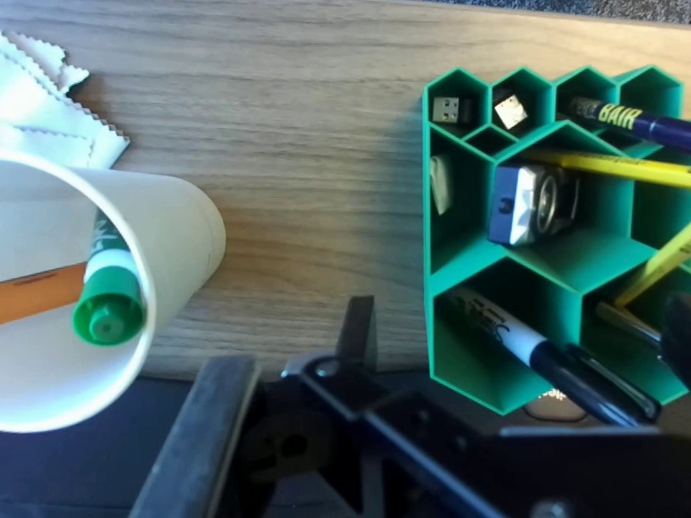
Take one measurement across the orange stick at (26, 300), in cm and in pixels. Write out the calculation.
Physical size ≈ 1.4 cm
Edges: (20, 278), (30, 316)
Size in the image = √((30 − 20)² + (316 − 278)²) = 39 px
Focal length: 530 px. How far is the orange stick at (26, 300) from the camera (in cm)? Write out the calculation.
Depth = focal length × physical size / size in the image = 530 × 1.4 / 39 = 19.0 cm
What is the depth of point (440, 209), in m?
0.220
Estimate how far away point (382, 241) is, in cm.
26.8
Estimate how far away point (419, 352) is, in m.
0.278
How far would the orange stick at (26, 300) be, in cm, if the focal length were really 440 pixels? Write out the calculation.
Depth = focal length × physical size / size in the image = 440 × 1.4 / 39 = 15.8 cm
